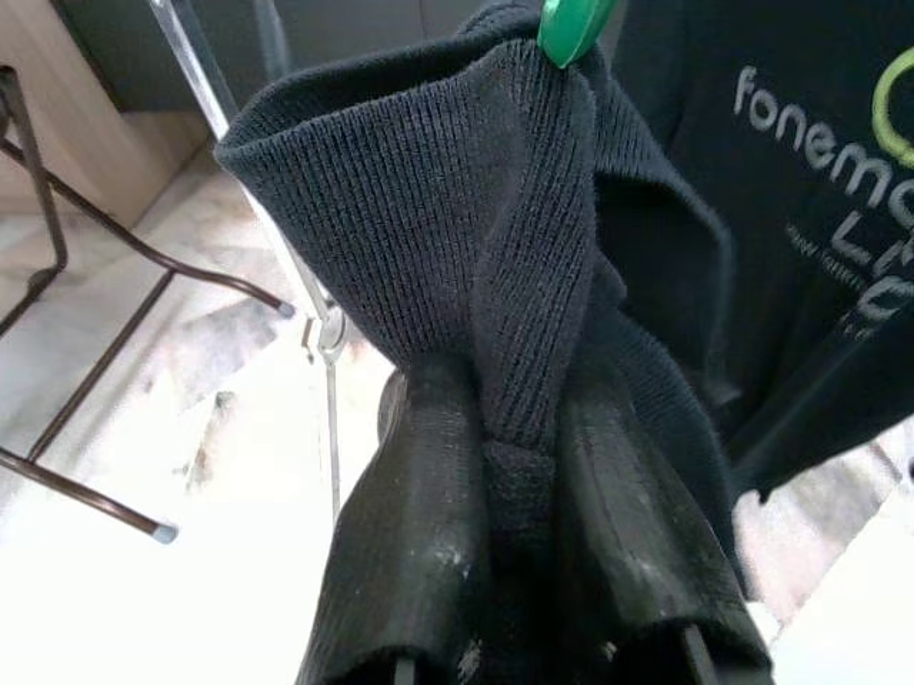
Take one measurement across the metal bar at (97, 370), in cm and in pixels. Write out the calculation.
Actual span ~ 38.4 cm
Endpoints: (28, 461), (173, 271)
Apparent span = sqrt((173 - 28)**2 + (461 - 271)**2) = 239 px
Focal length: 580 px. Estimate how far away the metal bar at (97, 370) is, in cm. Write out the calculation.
Depth = focal length * actual span / apparent span = 580 * 38.4 / 239 = 93.2 cm
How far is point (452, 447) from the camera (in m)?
0.064
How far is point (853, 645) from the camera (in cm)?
68.0
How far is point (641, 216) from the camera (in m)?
0.114
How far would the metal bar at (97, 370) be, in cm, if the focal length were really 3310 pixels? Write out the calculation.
Depth = focal length * actual span / apparent span = 3310 * 38.4 / 239 = 531.8 cm
